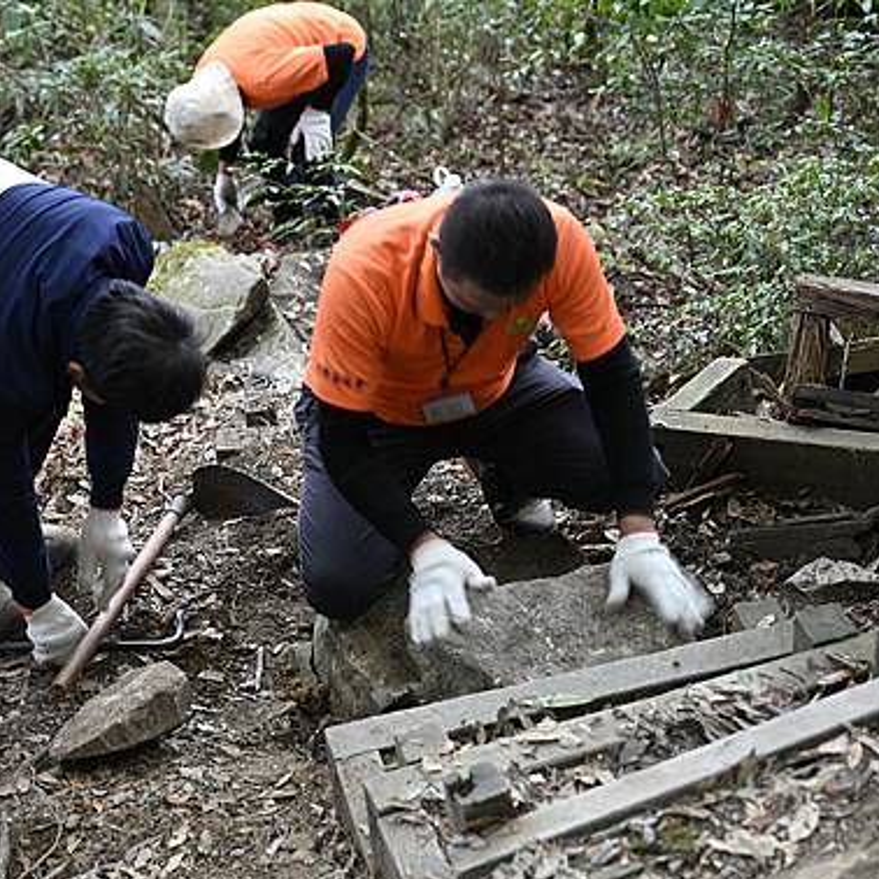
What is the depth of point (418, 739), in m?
2.48
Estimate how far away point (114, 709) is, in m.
3.08
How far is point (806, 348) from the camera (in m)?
3.42
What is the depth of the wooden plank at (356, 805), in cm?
249.0
